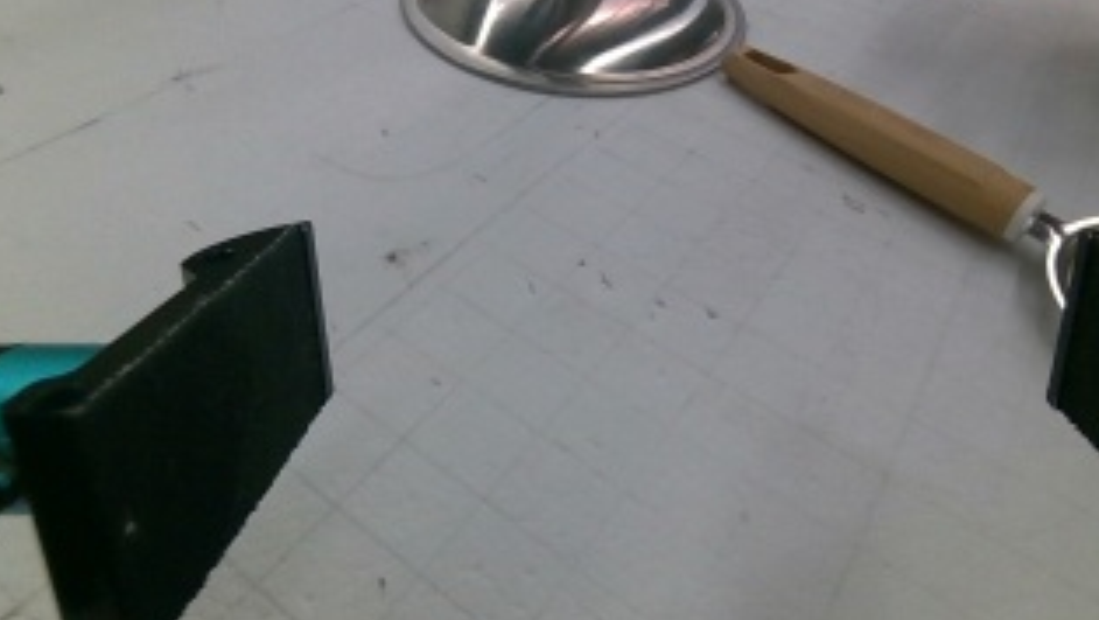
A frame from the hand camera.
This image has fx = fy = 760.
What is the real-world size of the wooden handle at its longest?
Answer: 0.121 metres
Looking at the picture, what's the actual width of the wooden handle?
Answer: 0.020 metres
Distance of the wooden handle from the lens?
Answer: 0.258 metres
